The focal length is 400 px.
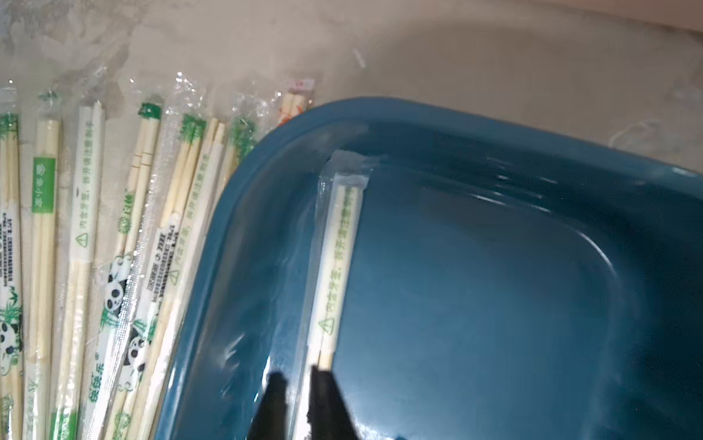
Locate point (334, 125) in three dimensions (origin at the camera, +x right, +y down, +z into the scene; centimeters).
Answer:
(-0.6, -2.7, 11.9)

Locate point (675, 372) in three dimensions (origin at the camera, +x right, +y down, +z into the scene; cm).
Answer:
(11.2, 4.9, 16.2)

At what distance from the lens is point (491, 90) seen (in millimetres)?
173

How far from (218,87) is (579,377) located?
0.194m

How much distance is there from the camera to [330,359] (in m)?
0.181

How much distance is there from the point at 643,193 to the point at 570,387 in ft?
0.292

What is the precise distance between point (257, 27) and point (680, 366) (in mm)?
206

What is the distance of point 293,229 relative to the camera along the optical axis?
17.8cm

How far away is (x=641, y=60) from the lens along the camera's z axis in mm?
168

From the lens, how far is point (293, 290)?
182mm

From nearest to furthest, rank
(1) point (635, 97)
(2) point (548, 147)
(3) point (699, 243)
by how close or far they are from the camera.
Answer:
(2) point (548, 147) → (3) point (699, 243) → (1) point (635, 97)

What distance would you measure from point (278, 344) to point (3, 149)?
0.591ft

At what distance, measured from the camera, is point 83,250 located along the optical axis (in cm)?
18.9

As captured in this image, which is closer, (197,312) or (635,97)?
(197,312)

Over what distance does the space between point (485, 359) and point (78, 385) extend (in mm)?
199

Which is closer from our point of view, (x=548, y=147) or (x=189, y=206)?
(x=548, y=147)

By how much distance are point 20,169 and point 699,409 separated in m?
0.307

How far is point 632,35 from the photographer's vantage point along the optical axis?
168mm

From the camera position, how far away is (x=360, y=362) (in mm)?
180

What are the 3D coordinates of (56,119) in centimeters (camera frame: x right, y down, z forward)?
(-15.8, -5.0, 18.9)

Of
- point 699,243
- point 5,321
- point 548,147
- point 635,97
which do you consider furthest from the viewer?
point 5,321

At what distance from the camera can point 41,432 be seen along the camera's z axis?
0.651ft
